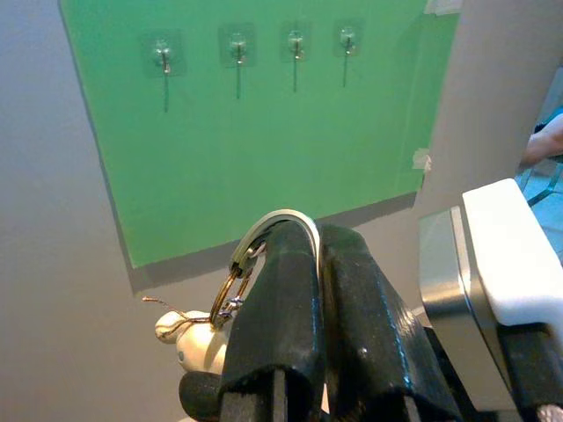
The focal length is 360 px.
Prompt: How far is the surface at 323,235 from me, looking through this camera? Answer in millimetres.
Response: 88

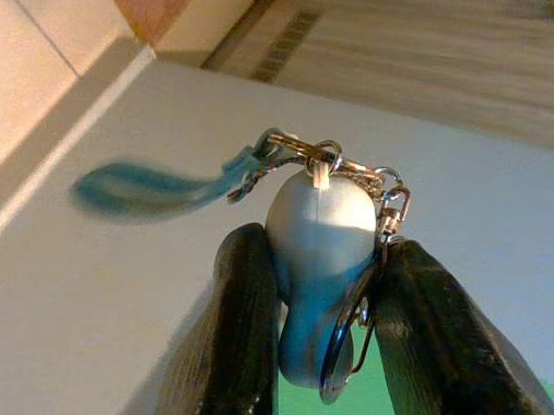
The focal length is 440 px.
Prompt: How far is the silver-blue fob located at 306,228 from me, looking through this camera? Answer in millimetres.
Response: 83

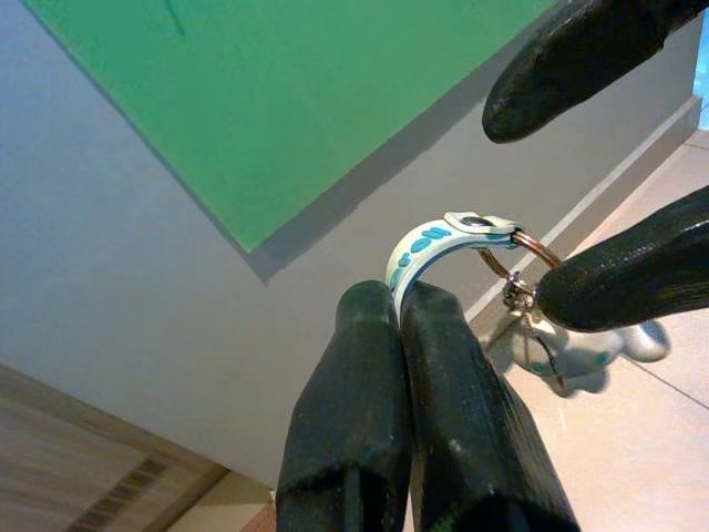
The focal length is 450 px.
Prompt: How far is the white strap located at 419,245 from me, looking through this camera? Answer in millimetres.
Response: 101

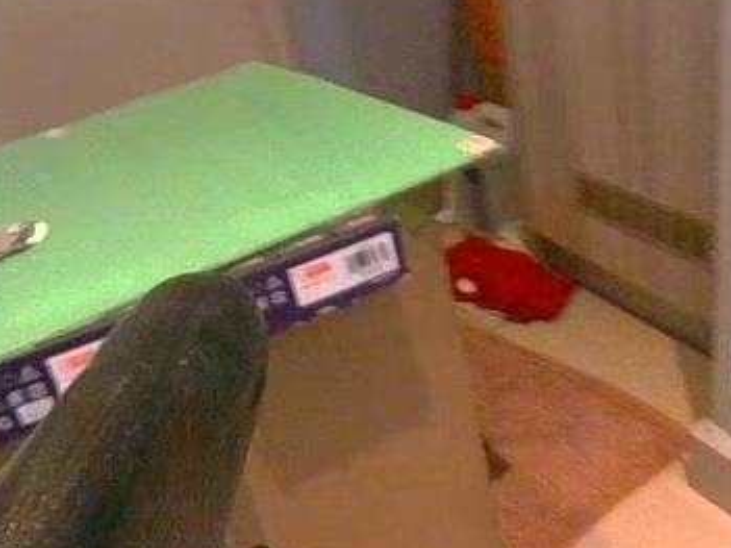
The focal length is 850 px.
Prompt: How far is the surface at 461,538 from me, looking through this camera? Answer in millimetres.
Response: 792

